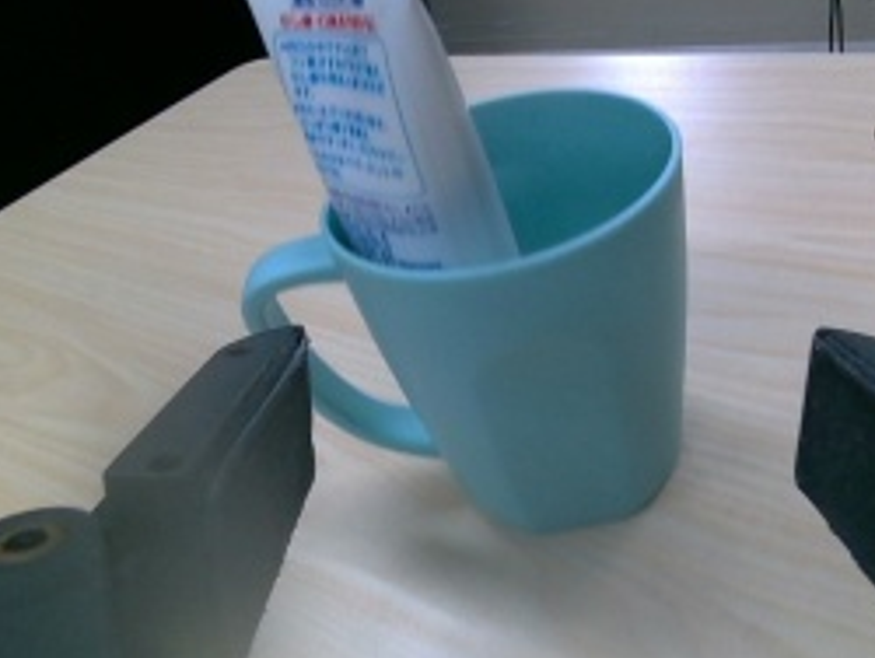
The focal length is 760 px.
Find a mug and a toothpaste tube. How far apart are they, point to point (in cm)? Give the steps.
Mug: pixel (530, 341), depth ~ 17.0 cm
Toothpaste tube: pixel (372, 92), depth ~ 15.4 cm
Difference in the image plane ~ 6.0 cm
Depth difference = 17.0 - 15.4 = 1.6 cm
Distance = sqrt(difference in the image plane**2 + depth difference**2) = sqrt(6.0**2 + 1.6**2) = 6.2 cm
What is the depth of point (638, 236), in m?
0.16
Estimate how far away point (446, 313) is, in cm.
16.6
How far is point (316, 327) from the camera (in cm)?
32.8
